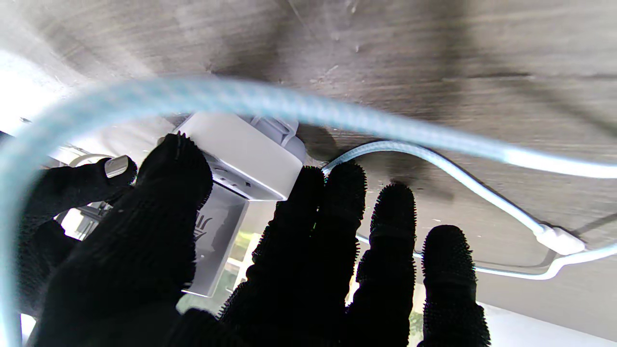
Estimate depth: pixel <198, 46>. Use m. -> 0.08 m
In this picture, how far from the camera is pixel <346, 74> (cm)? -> 7 cm
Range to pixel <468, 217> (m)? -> 0.14 m
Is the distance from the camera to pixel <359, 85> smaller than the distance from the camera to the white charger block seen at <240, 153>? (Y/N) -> Y
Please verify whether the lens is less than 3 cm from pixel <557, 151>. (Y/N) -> N
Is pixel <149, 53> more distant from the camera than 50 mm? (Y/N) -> Y
